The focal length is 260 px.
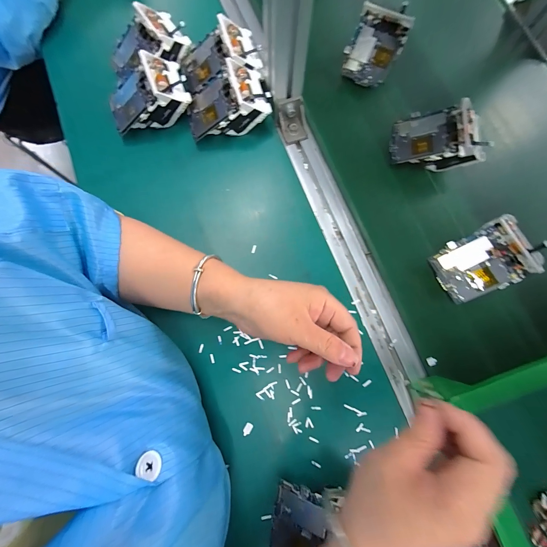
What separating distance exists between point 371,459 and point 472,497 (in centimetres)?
6.2

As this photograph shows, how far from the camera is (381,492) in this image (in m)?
0.181

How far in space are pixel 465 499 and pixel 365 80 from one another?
1.606ft

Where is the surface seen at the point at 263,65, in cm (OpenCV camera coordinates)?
(-1.4, -29.8, 37.9)

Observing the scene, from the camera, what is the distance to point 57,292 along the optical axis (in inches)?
6.77

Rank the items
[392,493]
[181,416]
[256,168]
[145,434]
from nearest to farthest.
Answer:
1. [392,493]
2. [145,434]
3. [181,416]
4. [256,168]

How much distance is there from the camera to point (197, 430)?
242 mm

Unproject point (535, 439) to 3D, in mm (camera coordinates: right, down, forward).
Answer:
(237, 150, 239)

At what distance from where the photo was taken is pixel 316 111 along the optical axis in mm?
431

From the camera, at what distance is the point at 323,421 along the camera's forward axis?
32.4cm

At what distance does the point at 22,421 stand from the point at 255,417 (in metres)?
0.229

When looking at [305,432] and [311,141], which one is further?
[311,141]

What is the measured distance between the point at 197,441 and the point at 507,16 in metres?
0.760

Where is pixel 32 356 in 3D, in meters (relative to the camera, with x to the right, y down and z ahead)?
(-0.147, 0.051, 0.161)

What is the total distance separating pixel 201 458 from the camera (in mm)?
232

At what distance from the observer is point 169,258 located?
261 millimetres

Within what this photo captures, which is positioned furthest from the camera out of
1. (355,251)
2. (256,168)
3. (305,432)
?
(256,168)

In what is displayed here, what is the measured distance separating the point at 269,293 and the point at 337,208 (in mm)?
217

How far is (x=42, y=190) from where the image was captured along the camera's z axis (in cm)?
22.7

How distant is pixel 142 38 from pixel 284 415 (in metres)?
0.551

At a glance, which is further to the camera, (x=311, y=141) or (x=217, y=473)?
(x=311, y=141)

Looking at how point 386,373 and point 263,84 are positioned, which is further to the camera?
point 263,84

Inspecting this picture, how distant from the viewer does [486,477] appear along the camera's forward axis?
148 millimetres
